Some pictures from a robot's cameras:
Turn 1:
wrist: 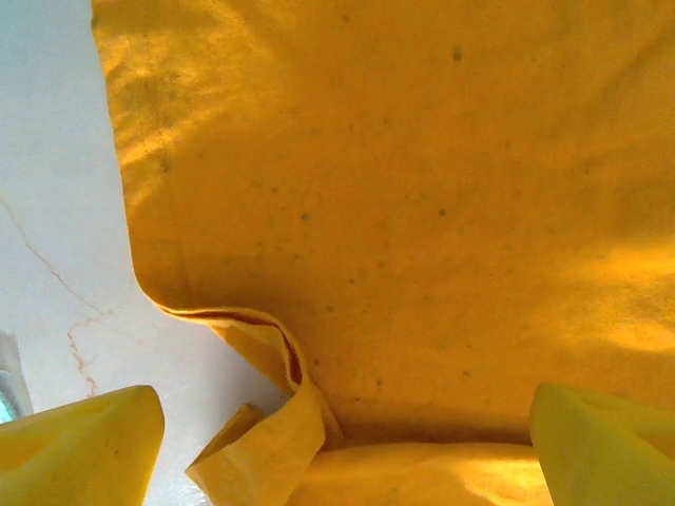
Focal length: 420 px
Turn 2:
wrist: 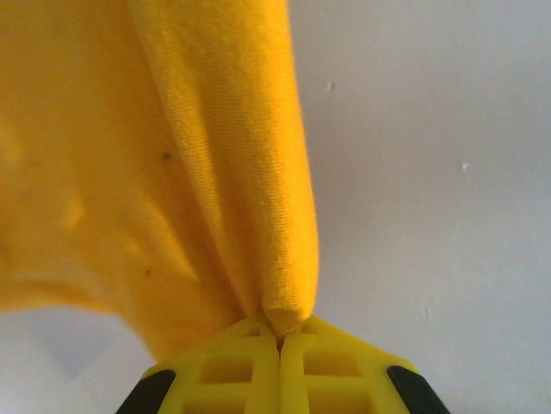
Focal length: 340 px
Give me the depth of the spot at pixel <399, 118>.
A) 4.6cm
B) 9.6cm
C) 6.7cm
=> B
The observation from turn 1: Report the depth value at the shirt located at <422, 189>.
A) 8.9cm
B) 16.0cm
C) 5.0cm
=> B
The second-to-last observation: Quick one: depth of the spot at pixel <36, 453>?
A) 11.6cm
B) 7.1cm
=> B
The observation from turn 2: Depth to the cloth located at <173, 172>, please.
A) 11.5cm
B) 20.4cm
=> A
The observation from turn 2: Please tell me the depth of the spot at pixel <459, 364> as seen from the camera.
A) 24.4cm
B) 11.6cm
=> B
